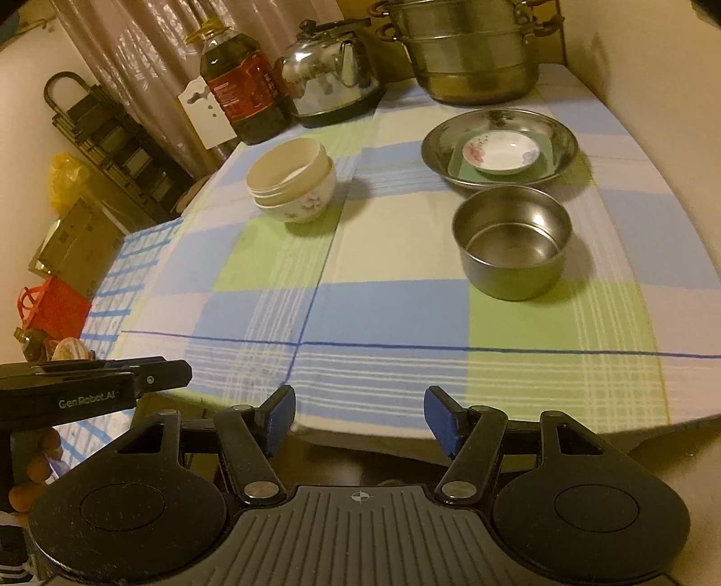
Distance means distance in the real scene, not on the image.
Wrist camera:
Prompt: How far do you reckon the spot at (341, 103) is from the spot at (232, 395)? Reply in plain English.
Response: Roughly 60.7cm.

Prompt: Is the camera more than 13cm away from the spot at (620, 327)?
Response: Yep

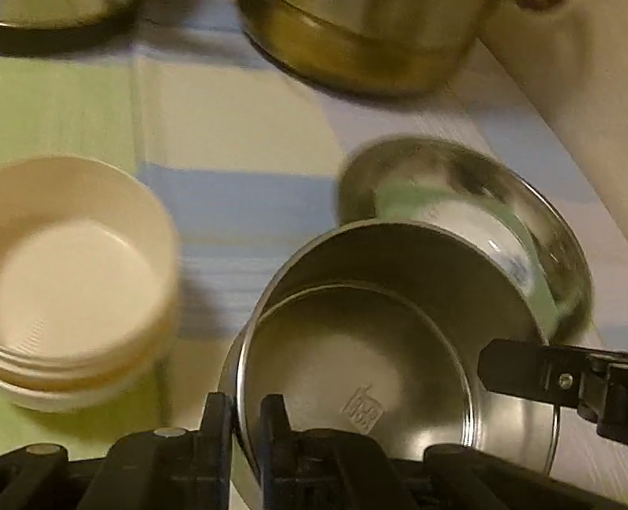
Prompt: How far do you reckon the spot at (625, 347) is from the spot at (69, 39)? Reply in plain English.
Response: Roughly 56.1cm.

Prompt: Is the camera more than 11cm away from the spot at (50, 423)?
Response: Yep

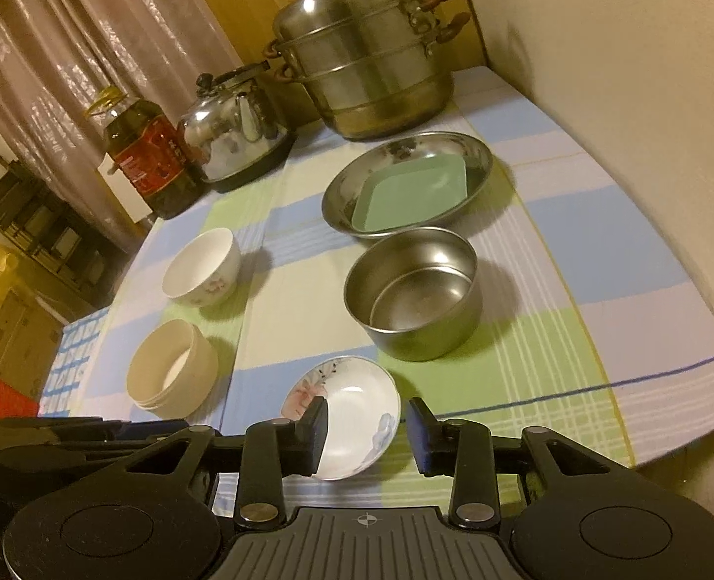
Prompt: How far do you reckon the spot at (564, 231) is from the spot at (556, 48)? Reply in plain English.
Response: Roughly 26.9cm.

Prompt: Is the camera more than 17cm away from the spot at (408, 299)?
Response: Yep

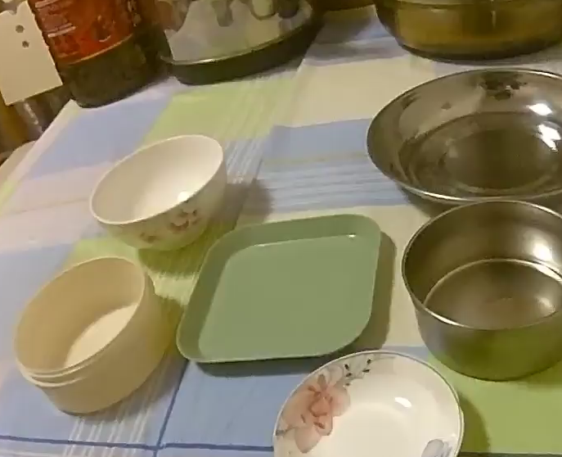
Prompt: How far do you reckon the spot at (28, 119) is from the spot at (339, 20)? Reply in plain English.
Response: Roughly 168.8cm.

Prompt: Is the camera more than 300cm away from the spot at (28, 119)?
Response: Nope

